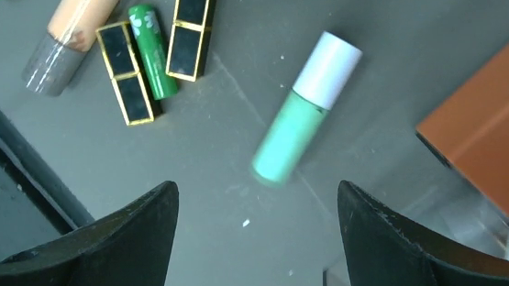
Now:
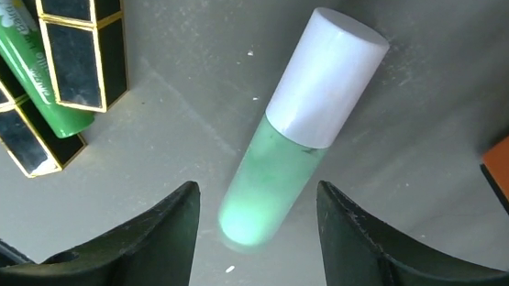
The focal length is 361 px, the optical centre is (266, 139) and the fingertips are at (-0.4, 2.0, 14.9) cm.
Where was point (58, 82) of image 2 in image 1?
[170, 59]
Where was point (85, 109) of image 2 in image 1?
[181, 78]
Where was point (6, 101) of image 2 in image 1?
[133, 71]
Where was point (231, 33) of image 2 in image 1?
[273, 44]
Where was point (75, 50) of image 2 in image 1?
[187, 41]
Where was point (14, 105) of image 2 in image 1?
[137, 74]
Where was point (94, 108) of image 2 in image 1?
[188, 77]
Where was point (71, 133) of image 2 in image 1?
[164, 96]
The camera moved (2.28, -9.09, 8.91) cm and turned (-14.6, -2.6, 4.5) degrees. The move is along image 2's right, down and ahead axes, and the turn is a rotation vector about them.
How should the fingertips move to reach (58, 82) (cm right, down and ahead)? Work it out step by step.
Same point in image 1: (170, 59)
Lens distortion: small
Corrected for the turn = (170, 59) rotated by (14.6, 2.6, -4.5) degrees = (169, -36)
Disparity in y = -36 − 82 = -118 px
Pixels from centre = -36 − 139 = -175 px
Depth = (focal length × move down − pixels from centre × move ahead) ÷ disparity = (361 × (-9.09) − (-175) × 8.91) ÷ (-118) = (-3281.49 − (-1559.25)) ÷ (-118) = -1722.24 ÷ (-118) = 14.6 cm
Right of the camera = (x − centre x) × depth ÷ focal length = (58 − 266) × 14.6 ÷ 361 = -8.4 cm
Down from the camera = (y − centre y) × depth ÷ focal length = (82 − 139) × 14.6 ÷ 361 = -2.3 cm
Offset = (right, down, depth) − fingertips = (-8.4, -2.3, 14.6) − (-0.4, 2.0, 14.9) = (-8.0, -4.3, -0.3) cm
Would the fingertips close on that exact spot? no
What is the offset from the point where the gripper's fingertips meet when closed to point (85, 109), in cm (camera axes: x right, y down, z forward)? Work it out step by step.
Same point in image 1: (181, 78)
Lens distortion: small
Corrected for the turn = (181, 78) rotated by (14.6, 2.6, -4.5) degrees = (184, -15)
Disparity in y = -15 − 109 = -124 px
Pixels from centre = -15 − 139 = -154 px
Depth = (focal length × move down − pixels from centre × move ahead) ÷ disparity = (361 × (-9.09) − (-154) × 8.91) ÷ (-124) = (-3281.49 − (-1372.14)) ÷ (-124) = -1909.35 ÷ (-124) = 15.4 cm
Right of the camera = (x − centre x) × depth ÷ focal length = (85 − 266) × 15.4 ÷ 361 = -7.7 cm
Down from the camera = (y − centre y) × depth ÷ focal length = (109 − 139) × 15.4 ÷ 361 = -1.3 cm
Offset = (right, down, depth) − fingertips = (-7.7, -1.3, 15.4) − (-0.4, 2.0, 14.9) = (-7.3, -3.3, 0.5) cm
Would the fingertips close on that exact spot? no
